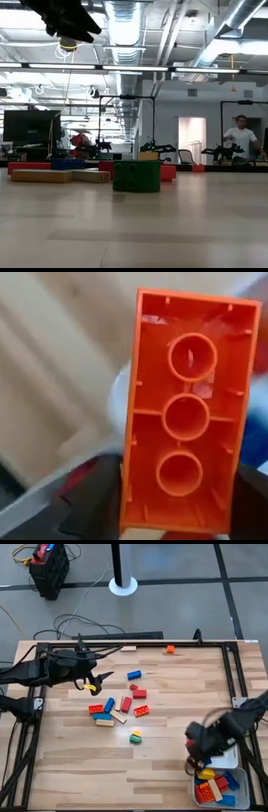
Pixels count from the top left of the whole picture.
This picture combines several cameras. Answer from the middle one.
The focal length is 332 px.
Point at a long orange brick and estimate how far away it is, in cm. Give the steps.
Pixel: (189, 411)
Opposite edges: (177, 530), (199, 295)
Apparent span = sqrt((199 - 177)**2 + (530 - 295)**2) = 236 px
Physical span ~ 6.4 cm
Distance = focal length * physical span / apparent span = 332 * 6.4 / 236 = 9.0 cm
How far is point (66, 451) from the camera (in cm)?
28.8
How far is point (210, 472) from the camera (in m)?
0.098
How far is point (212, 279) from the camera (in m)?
0.218
